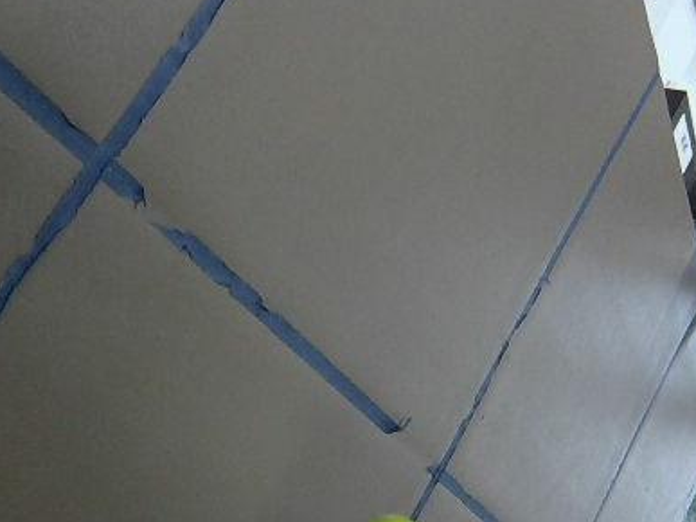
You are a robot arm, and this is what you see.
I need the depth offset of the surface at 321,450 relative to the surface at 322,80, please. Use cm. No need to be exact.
Approximately 8 centimetres
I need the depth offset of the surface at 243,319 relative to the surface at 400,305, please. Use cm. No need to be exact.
Approximately -11 centimetres
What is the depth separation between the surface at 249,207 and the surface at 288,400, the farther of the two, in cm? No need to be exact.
Approximately 6 centimetres
